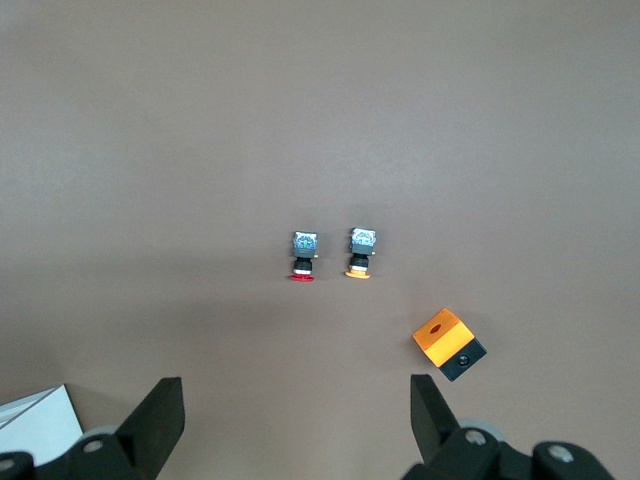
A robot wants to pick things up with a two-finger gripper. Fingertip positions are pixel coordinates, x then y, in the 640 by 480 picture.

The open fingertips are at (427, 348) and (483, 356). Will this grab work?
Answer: No

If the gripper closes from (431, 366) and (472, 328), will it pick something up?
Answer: Yes

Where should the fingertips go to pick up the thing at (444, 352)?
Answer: [[427, 364], [472, 326]]

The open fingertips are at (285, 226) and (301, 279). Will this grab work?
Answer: No

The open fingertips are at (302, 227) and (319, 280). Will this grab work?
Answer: Yes

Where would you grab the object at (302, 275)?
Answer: [[288, 254], [321, 257]]

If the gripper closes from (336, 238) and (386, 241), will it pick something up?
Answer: Yes

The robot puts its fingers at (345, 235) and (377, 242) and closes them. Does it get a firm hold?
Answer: Yes

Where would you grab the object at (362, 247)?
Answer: [[344, 250], [376, 253]]

